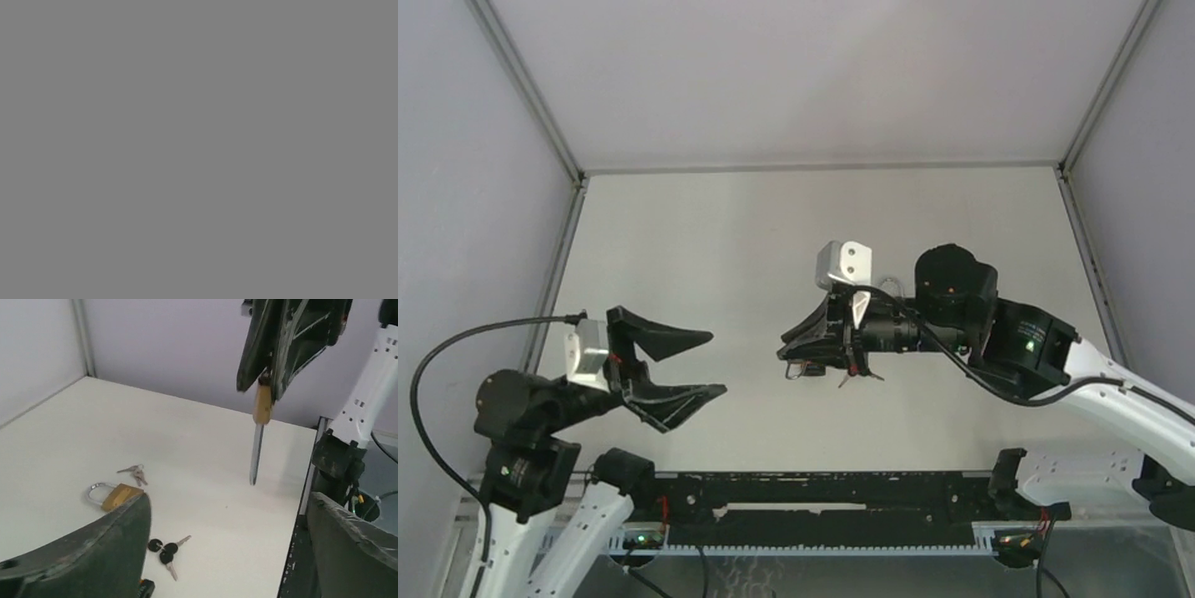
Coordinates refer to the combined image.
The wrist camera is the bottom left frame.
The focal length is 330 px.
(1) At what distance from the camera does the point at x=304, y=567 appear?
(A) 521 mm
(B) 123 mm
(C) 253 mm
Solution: A
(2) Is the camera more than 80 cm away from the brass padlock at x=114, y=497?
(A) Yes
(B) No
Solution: B
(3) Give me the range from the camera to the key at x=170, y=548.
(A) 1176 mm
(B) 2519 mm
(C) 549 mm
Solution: C
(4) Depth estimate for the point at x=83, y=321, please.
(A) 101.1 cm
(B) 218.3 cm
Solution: A
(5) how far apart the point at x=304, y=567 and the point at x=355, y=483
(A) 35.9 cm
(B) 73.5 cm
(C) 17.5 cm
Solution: C
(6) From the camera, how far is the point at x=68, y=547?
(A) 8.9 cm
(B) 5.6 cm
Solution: A
